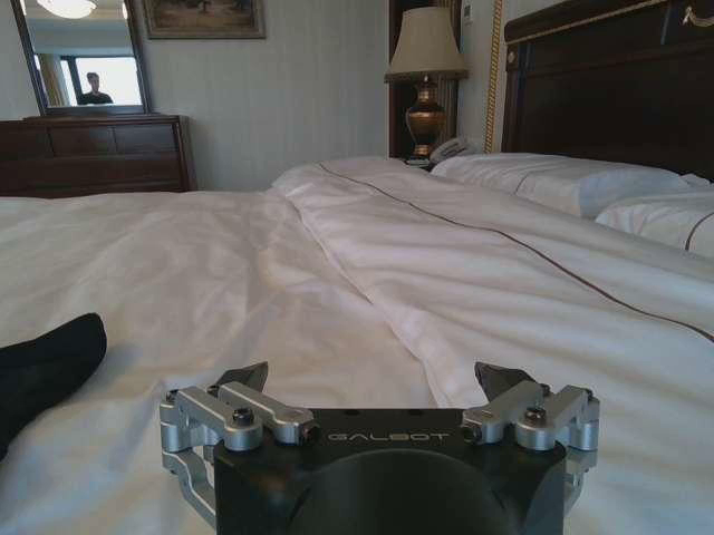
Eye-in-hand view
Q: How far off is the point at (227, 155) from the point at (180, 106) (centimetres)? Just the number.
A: 46.7
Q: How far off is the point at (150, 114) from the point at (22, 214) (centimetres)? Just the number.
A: 201.3
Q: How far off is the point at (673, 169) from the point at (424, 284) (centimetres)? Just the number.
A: 114.1
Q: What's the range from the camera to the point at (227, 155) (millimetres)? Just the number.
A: 3359
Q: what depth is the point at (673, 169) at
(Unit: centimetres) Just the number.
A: 120.4
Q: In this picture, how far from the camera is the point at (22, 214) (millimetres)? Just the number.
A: 1115
